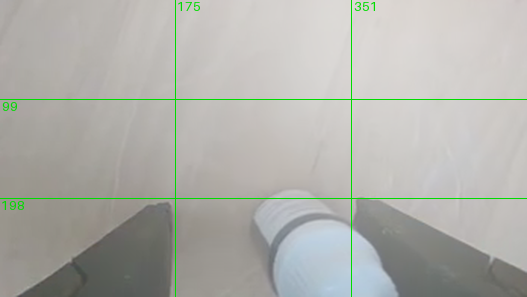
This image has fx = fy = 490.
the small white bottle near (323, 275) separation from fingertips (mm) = 33
